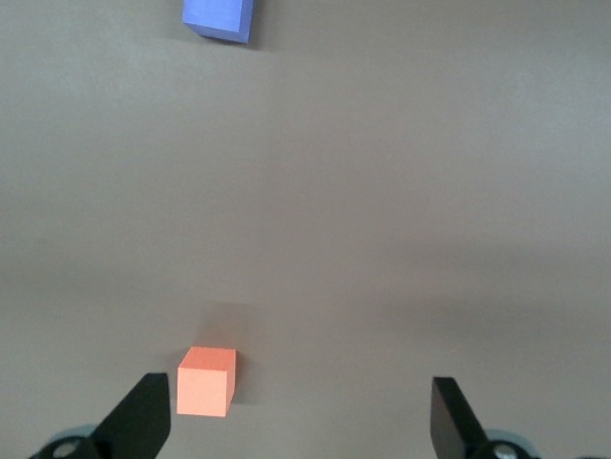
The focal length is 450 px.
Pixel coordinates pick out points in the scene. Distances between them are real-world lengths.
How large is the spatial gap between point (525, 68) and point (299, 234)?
344 millimetres

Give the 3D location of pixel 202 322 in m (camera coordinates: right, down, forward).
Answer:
(-0.135, 0.123, 0.601)

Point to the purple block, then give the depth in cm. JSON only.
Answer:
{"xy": [216, 2], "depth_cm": 46.2}

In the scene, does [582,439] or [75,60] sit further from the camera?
[582,439]

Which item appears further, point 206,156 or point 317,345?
point 317,345

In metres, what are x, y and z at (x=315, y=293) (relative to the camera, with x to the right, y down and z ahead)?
(0.014, 0.084, 0.587)

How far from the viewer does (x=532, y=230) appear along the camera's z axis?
559 millimetres

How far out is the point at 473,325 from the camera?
1.934 ft

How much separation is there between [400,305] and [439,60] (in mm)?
312

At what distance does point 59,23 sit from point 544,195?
0.623m

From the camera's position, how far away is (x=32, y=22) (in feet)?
1.733

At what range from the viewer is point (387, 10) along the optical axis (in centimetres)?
51.1

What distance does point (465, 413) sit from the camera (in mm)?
119

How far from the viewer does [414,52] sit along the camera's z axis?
1.705 ft

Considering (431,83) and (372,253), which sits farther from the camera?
(372,253)

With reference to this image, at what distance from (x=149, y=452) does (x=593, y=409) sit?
685 mm

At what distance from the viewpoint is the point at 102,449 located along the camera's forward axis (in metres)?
0.118

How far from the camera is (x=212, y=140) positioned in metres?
0.550

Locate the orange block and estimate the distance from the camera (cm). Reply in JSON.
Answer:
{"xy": [206, 381], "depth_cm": 55.6}
